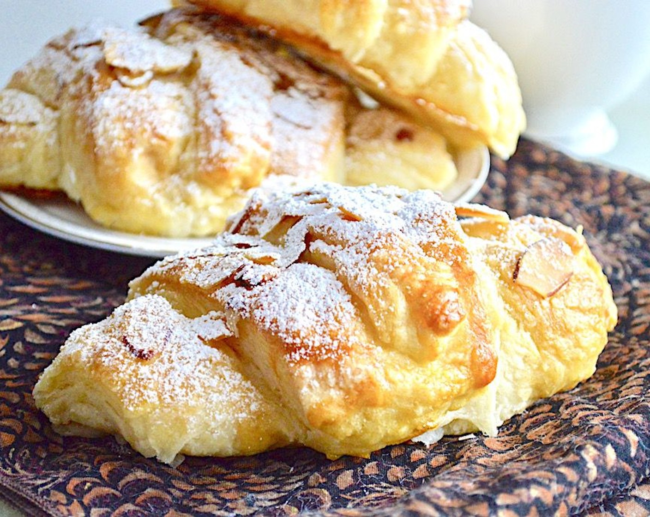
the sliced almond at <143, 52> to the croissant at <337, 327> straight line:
5.6 inches
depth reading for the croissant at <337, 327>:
9.6 inches
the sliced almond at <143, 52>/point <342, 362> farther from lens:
the sliced almond at <143, 52>
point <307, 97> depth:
14.6 inches
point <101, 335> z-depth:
10.1 inches
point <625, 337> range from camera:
12.0 inches
